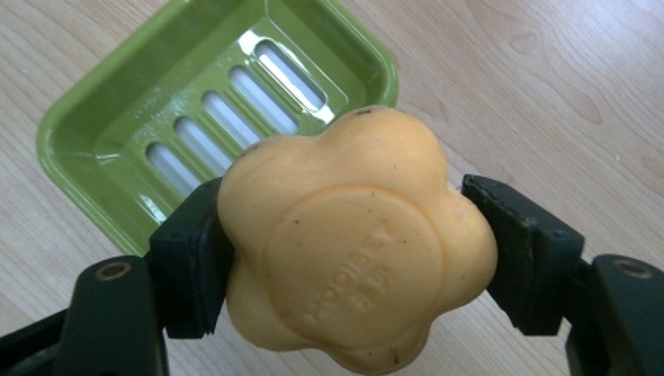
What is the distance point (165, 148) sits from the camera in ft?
0.497

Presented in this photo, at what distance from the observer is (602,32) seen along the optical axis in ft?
0.569

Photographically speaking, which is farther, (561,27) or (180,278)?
(561,27)

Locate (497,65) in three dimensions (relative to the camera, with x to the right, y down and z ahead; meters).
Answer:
(0.085, -0.063, 0.173)

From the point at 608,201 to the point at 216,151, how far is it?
0.629 ft

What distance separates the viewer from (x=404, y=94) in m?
0.170

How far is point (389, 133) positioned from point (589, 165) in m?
0.160

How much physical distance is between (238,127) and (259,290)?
0.330 feet

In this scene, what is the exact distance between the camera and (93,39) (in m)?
0.168

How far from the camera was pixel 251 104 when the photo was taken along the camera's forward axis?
155mm

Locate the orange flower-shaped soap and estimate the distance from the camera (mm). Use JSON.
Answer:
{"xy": [356, 235], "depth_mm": 62}

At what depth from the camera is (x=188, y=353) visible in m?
0.159

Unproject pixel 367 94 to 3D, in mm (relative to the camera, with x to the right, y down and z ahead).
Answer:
(15, -40, 144)

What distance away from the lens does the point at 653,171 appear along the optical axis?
16.9 cm

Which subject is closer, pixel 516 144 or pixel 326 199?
pixel 326 199

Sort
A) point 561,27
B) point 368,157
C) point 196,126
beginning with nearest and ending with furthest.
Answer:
point 368,157
point 196,126
point 561,27

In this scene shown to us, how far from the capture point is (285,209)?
2.48 inches

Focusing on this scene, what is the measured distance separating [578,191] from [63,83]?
0.855 feet
